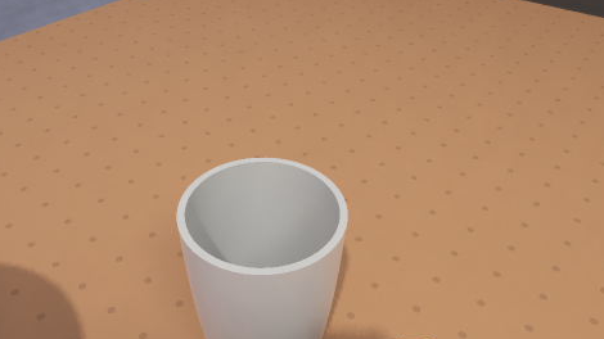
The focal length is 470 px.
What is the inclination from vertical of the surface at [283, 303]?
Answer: 1 degree
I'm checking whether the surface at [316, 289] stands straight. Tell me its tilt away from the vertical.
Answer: 1 degree
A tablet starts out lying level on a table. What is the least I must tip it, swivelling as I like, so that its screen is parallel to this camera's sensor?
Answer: 52 degrees
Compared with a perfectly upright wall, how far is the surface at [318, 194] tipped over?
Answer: 0 degrees
